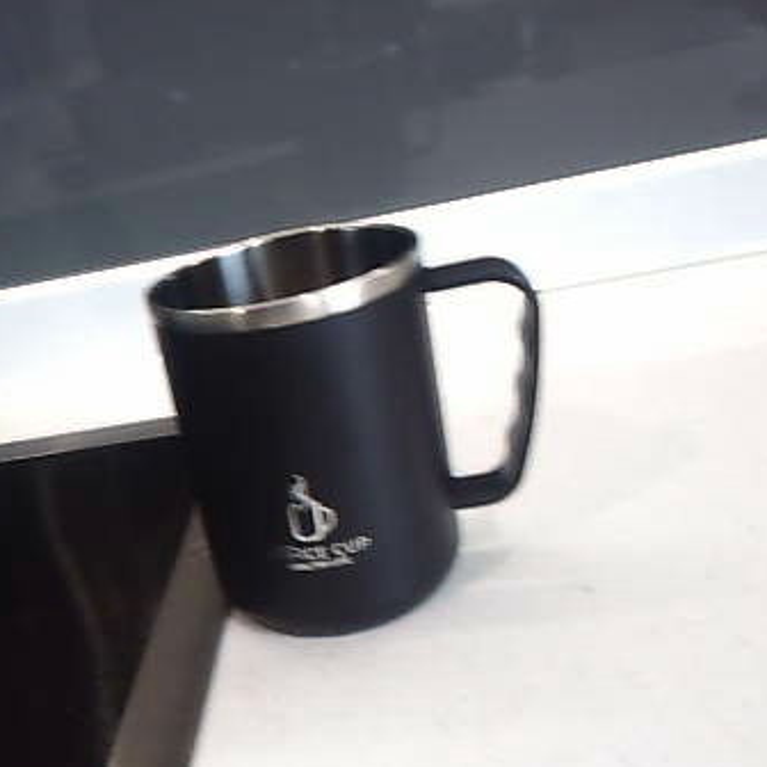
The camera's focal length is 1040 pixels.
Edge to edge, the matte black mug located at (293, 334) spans 108 mm.
